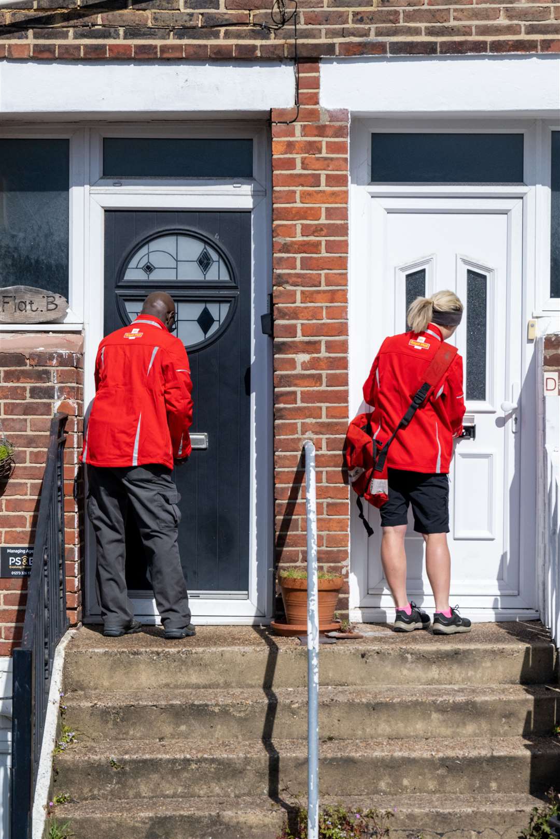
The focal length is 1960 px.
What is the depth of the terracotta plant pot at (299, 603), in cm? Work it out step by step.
Endpoints: (279, 581), (343, 581)
Actual size: about 32.4 cm
Size in pixels = 343 - 279 = 64 px
Depth = focal length * actual size / size in pixels = 1960 * 32.4 / 64 = 992.2 cm
